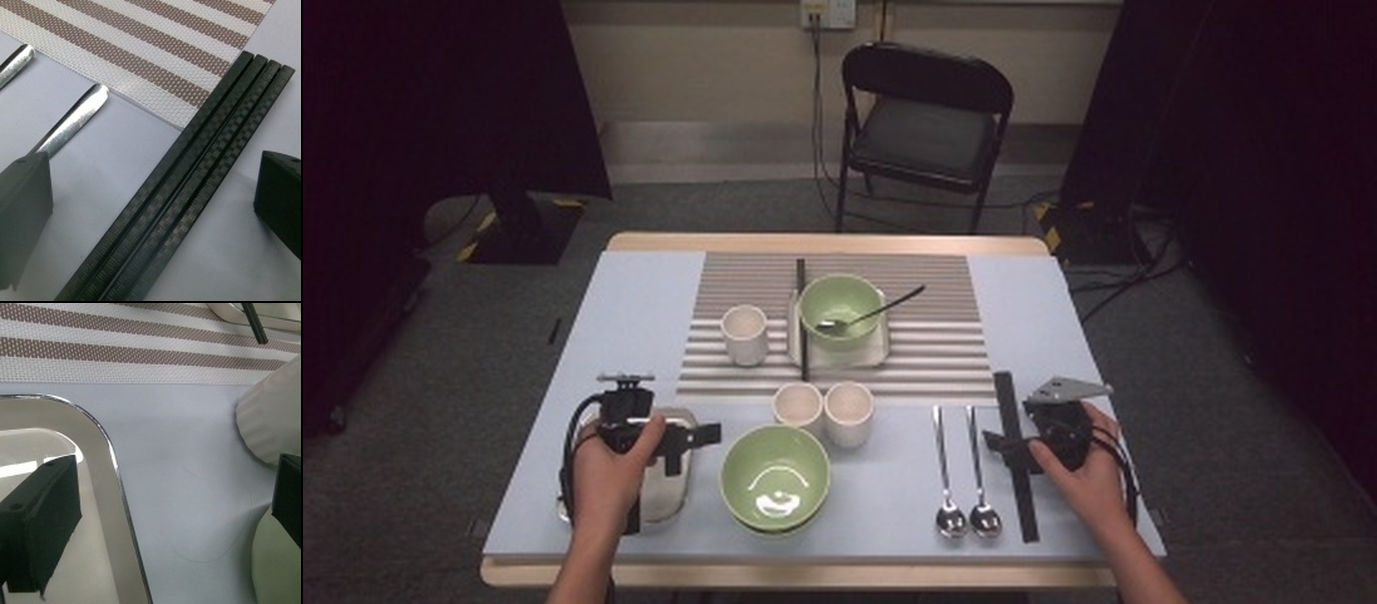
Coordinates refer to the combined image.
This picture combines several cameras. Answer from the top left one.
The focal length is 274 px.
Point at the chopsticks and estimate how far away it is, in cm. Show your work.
Position in the image: (202, 150)
Edge pixels: (154, 169), (203, 208)
Apparent size = sqrt((203 - 154)**2 + (208 - 169)**2) = 63 px
Actual size ~ 2.3 cm
Distance = focal length * actual size / apparent size = 274 * 2.3 / 63 = 10.0 cm
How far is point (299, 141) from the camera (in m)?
0.114
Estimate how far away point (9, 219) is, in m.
0.062
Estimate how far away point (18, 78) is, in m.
0.133
